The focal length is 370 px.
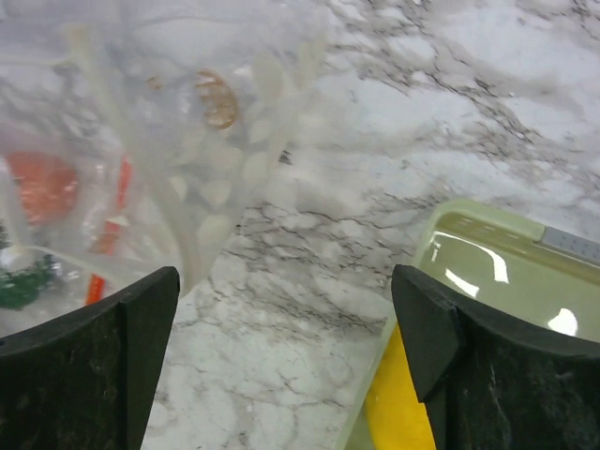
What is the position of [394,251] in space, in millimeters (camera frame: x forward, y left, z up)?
(321, -80, -22)

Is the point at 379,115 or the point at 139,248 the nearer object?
the point at 379,115

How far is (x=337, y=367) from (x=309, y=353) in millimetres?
28

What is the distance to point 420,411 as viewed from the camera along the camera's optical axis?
254 mm

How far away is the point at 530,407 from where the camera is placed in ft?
0.209

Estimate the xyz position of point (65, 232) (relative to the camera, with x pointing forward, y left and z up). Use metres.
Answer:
(0.389, 0.252, -0.006)

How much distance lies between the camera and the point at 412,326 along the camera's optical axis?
0.125 metres

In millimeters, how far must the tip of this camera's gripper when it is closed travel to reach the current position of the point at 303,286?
192

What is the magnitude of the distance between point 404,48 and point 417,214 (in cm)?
14.9

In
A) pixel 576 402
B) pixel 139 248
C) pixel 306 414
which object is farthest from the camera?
pixel 139 248

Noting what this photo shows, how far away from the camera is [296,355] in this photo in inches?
13.23

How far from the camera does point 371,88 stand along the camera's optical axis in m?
0.332

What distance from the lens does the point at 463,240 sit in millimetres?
306

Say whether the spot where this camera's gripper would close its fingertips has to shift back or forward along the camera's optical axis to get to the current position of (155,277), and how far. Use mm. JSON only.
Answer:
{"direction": "back", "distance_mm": 22}

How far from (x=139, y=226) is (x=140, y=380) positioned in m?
0.294

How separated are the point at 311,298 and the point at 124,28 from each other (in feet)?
1.131

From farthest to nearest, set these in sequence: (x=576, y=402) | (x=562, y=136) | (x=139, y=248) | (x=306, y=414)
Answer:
1. (x=139, y=248)
2. (x=306, y=414)
3. (x=562, y=136)
4. (x=576, y=402)

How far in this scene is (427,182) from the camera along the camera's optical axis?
317 millimetres

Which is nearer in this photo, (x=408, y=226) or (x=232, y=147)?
(x=408, y=226)

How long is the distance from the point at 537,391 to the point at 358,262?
267 mm

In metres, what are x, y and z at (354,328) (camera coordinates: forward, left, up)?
(0.326, -0.047, -0.090)

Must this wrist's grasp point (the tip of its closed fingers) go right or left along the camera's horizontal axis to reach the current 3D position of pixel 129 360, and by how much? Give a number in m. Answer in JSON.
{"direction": "left", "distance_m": 0.042}

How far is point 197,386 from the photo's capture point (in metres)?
0.356

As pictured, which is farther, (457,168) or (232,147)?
(232,147)

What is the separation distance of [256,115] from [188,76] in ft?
0.280

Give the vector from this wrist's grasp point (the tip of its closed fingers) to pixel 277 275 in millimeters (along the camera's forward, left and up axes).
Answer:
(194, 15, -27)

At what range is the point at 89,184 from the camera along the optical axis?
15.40 inches
